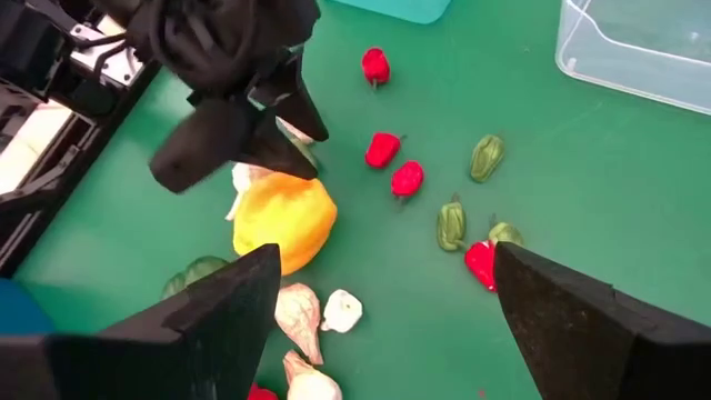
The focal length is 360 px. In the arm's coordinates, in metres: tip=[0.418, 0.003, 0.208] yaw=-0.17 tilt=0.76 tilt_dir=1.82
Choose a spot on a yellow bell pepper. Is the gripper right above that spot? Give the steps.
Yellow bell pepper: pixel (287, 211)
Spot straight below the gripper: (459, 296)
Gap right in the picture ≈ -0.124 m
Gap up in the picture ≈ 0.066 m
Picture right, in the arm's axes = (cos(yaw), sin(yaw)) = (cos(-0.17), sin(-0.17)) = (0.986, -0.169)
Picture up, in the arm's axes = (-sin(yaw), cos(yaw)) = (0.169, 0.986)
Move = gap right * picture right + gap up * picture up = -0.124 * (0.986, -0.169) + 0.066 * (0.169, 0.986) = (-0.111, 0.086) m
New position = tip + move = (0.418, 0.003) + (-0.111, 0.086) = (0.307, 0.089) m
Distance to move = sqrt((-0.111)^2 + 0.086^2) = 0.140 m
Lined up (within 0.02 m)? 0.140 >= 0.02, so no
